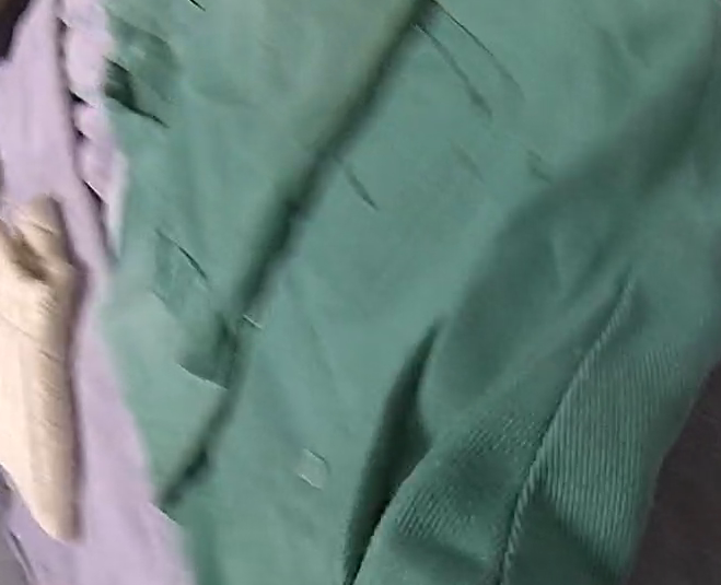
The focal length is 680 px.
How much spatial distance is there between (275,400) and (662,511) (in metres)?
0.241

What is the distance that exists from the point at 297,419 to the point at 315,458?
0.026 m

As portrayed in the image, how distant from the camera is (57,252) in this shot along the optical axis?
738mm

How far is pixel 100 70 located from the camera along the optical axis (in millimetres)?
713

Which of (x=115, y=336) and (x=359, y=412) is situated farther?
(x=115, y=336)

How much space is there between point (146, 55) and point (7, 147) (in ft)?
2.781

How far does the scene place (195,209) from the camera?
0.462 metres

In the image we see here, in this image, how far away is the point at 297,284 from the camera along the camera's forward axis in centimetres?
35.1

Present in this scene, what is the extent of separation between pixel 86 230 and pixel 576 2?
64.2 cm

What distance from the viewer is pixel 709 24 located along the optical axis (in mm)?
140

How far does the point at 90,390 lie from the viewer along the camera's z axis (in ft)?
2.320

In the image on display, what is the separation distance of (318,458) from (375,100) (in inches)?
6.80

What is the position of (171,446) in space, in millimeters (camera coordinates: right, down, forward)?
(-152, 119, 514)

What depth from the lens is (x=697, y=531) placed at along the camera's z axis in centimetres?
15.9

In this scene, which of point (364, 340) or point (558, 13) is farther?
point (364, 340)

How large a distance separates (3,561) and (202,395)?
4.439ft

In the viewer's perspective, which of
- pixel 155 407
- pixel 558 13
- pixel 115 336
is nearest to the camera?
pixel 558 13

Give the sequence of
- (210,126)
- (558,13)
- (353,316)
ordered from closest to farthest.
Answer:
1. (558,13)
2. (353,316)
3. (210,126)

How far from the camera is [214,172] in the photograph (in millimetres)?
432

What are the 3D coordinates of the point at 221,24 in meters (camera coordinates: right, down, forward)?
(-0.086, -0.179, 0.410)

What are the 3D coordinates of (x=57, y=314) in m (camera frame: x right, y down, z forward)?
(-0.332, 0.011, 0.693)

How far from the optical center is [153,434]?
545 millimetres

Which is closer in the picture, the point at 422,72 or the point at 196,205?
the point at 422,72
